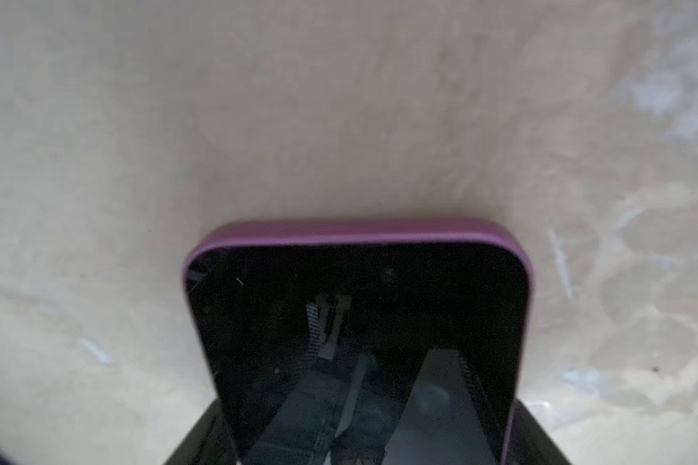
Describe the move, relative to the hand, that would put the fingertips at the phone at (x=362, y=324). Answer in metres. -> Should be 0.004 meters left, 0.037 meters up and 0.006 meters back.
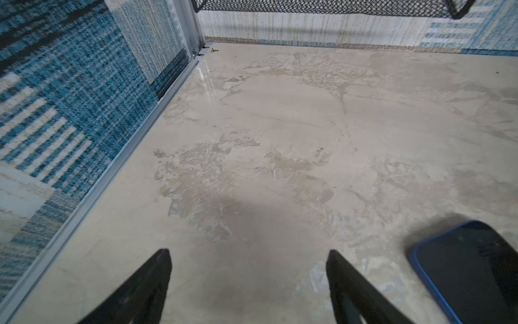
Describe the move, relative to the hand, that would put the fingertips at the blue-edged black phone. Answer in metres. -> Should be 0.160 meters right, 0.039 meters down and 0.025 meters forward.
